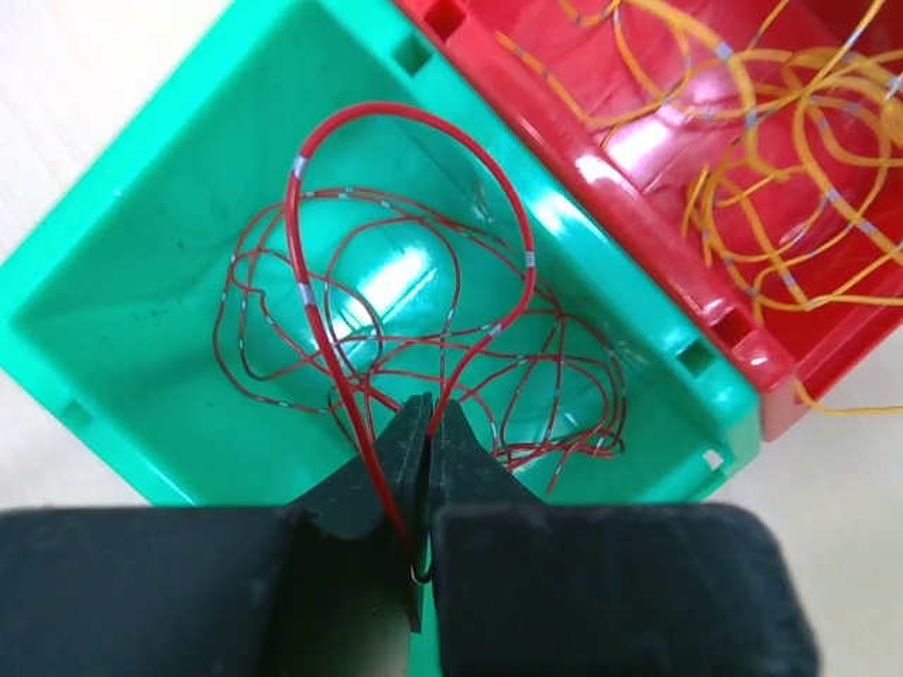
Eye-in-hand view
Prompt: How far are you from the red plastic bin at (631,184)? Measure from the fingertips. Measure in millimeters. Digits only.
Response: 74

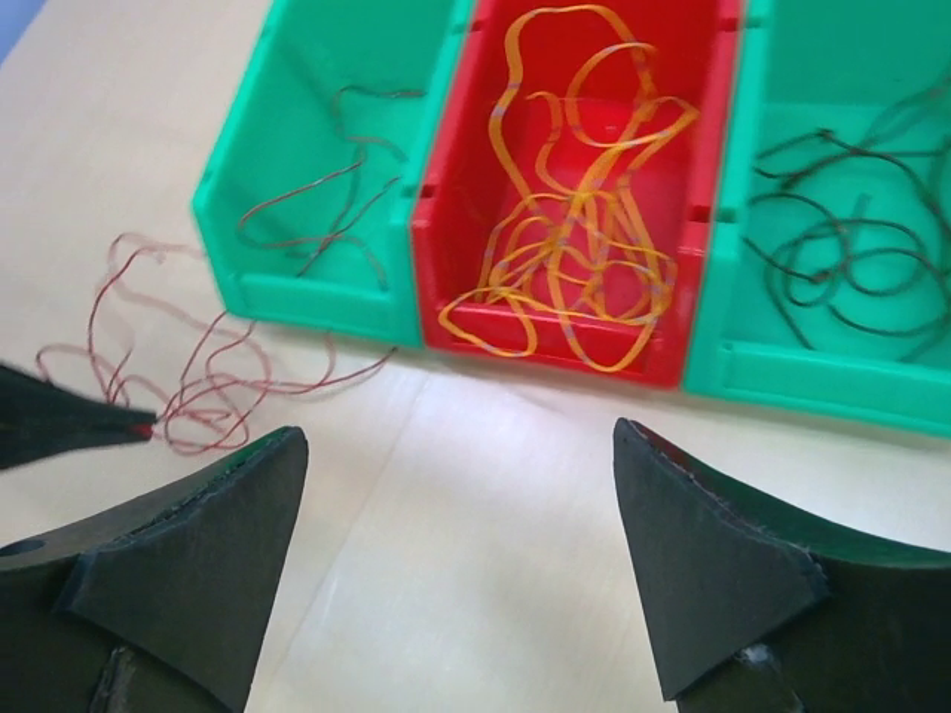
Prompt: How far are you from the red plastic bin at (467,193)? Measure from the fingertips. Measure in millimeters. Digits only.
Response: 161

